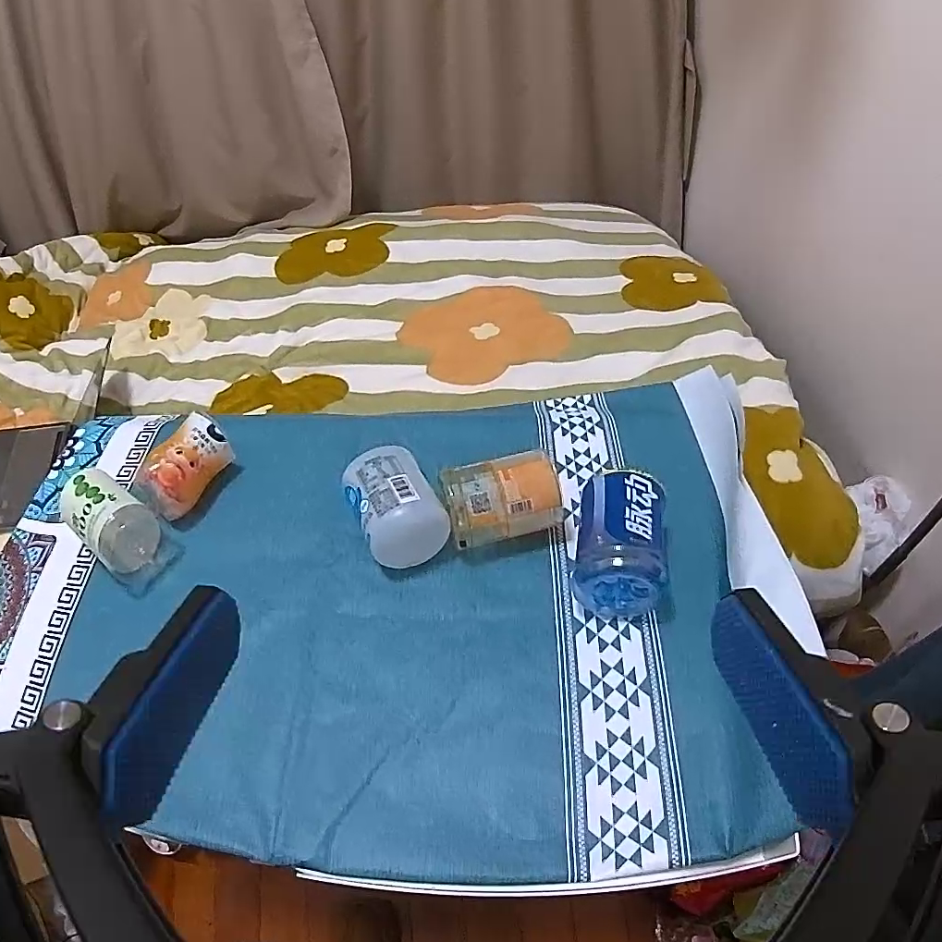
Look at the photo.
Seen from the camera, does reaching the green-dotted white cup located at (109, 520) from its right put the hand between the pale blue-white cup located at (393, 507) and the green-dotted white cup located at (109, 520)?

yes

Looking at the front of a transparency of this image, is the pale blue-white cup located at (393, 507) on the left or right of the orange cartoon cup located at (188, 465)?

right

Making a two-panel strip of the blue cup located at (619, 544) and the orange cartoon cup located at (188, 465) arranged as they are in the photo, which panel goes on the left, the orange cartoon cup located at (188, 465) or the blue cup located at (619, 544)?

the orange cartoon cup

